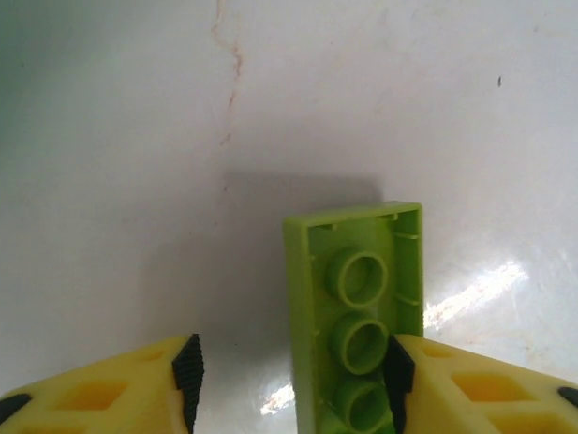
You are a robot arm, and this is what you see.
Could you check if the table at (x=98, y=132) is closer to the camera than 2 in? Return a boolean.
false
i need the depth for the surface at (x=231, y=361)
roughly 3.9 in
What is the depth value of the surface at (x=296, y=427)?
roughly 4.1 in
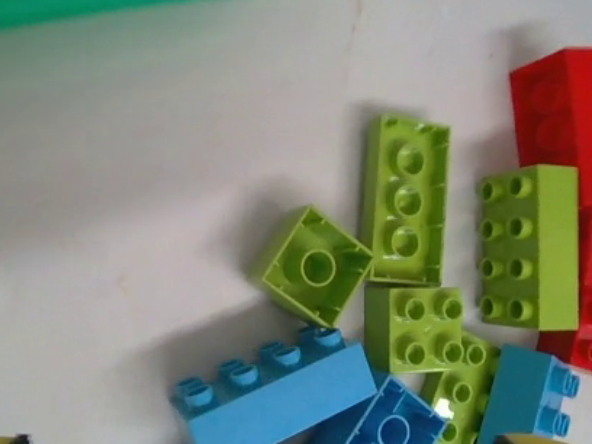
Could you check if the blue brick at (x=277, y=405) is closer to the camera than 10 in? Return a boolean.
true
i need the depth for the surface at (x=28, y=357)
roughly 7.0 in
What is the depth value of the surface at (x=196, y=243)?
roughly 8.0 in
